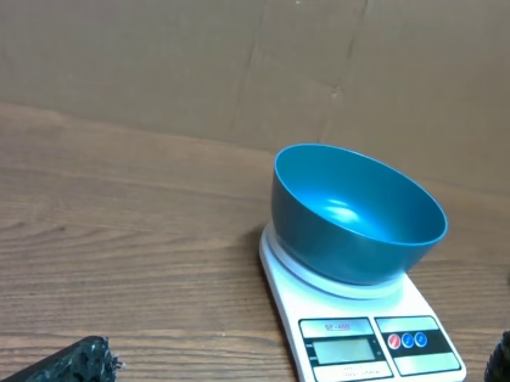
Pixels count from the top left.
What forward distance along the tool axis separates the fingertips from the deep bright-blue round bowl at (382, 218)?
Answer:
32.0 centimeters
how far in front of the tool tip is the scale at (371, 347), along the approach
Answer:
16.9 centimeters
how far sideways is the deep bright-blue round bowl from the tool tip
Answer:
right: 8.2 centimeters
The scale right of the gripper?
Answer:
yep
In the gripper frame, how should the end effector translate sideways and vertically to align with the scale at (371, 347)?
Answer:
right: 5.2 centimeters, down: 15.9 centimeters
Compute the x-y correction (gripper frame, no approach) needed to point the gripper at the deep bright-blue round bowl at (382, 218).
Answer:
right: 8.2 centimeters, down: 11.7 centimeters
